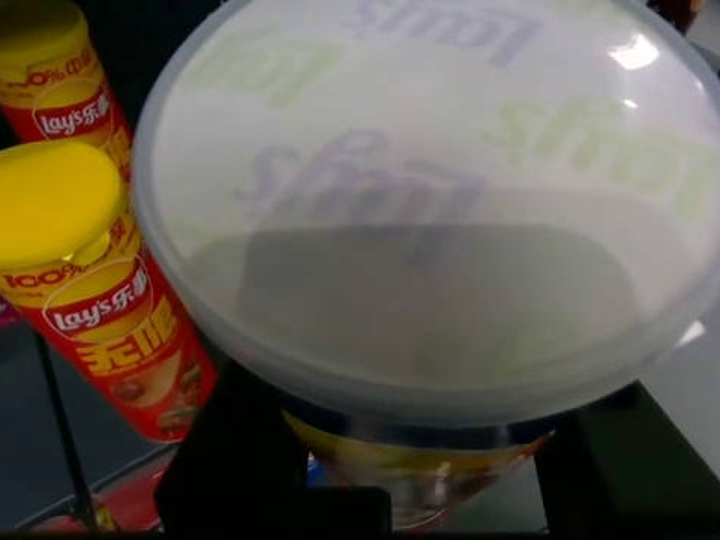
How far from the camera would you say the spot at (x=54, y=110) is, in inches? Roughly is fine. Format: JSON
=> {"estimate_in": 12}
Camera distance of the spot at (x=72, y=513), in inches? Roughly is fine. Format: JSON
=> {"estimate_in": 13}
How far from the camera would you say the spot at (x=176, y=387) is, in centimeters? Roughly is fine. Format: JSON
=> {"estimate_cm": 30}
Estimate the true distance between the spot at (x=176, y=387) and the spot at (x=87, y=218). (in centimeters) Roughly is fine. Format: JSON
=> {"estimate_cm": 14}
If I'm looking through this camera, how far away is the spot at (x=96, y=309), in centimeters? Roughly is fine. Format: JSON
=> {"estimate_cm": 22}
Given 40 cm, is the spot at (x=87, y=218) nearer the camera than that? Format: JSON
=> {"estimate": true}
